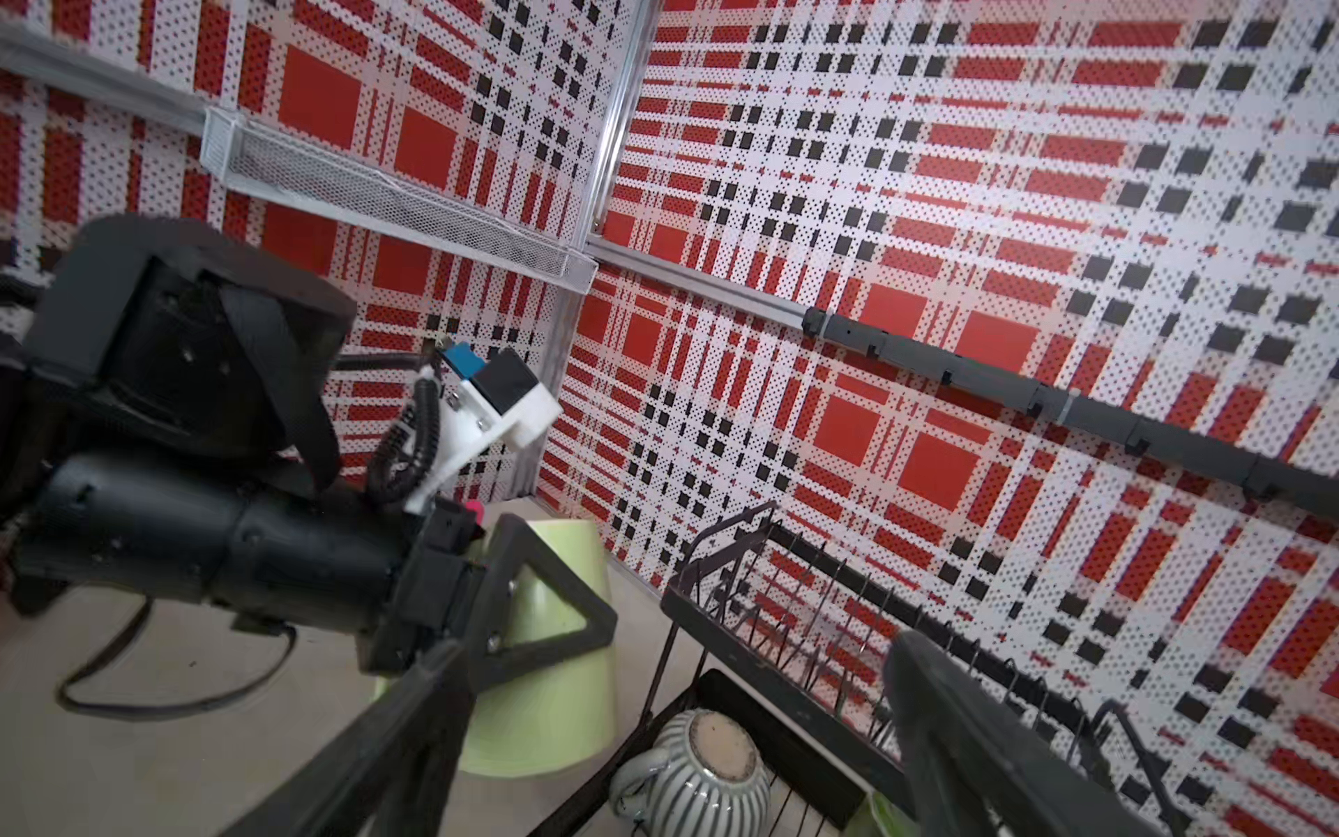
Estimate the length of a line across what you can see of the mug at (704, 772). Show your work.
Physical span ≈ 12.2 cm
Edge pixels: (615, 772), (764, 772)
Span in the image = 764 − 615 = 149 px
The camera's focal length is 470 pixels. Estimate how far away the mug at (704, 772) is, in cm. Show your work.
Distance from the camera = focal length × physical span ÷ span in the image = 470 × 12.2 ÷ 149 = 38.5 cm
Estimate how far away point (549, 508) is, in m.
0.900
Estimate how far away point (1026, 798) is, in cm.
6.0
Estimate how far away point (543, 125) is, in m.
0.728
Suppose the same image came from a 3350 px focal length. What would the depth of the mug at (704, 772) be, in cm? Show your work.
Distance from the camera = focal length × physical span ÷ span in the image = 3350 × 12.2 ÷ 149 = 274.3 cm
